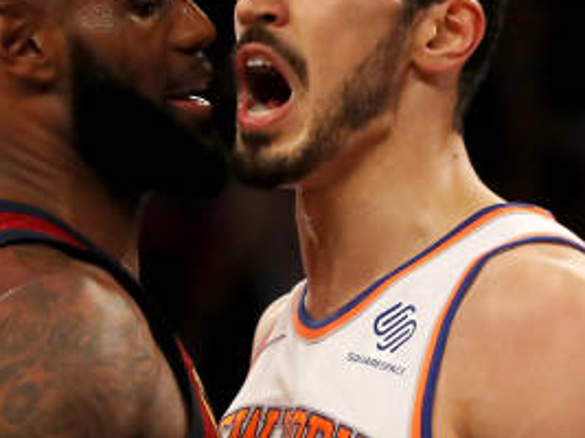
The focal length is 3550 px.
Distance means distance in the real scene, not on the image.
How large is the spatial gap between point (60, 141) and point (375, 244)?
0.84 metres

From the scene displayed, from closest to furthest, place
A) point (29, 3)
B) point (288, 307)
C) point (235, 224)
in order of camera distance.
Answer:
point (29, 3) < point (288, 307) < point (235, 224)

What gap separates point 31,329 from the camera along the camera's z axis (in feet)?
14.8

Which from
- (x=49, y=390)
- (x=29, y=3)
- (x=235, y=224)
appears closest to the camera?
(x=49, y=390)

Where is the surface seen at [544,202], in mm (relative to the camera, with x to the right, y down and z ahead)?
(1021, -67, 14399)

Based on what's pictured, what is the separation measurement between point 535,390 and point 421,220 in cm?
96

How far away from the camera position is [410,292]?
19.1 ft

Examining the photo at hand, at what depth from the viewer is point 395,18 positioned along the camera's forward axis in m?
6.10

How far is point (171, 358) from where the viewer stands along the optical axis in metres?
4.93

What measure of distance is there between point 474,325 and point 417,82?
0.87 metres

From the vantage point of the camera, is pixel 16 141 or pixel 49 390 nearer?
pixel 49 390

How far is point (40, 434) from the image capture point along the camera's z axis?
4.38 meters

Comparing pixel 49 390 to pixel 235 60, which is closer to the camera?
pixel 49 390

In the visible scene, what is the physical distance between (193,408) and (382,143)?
1.34 meters

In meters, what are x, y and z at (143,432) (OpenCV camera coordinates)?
(-0.20, 0.28, 4.67)

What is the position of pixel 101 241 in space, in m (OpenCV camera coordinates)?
(-0.30, 0.04, 5.53)

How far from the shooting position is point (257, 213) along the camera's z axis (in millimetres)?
13546

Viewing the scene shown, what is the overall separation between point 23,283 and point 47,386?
279mm

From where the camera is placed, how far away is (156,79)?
5552 mm

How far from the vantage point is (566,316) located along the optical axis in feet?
17.2

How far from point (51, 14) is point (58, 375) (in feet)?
3.60

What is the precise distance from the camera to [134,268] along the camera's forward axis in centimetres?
566

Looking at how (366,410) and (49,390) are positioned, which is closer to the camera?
(49,390)
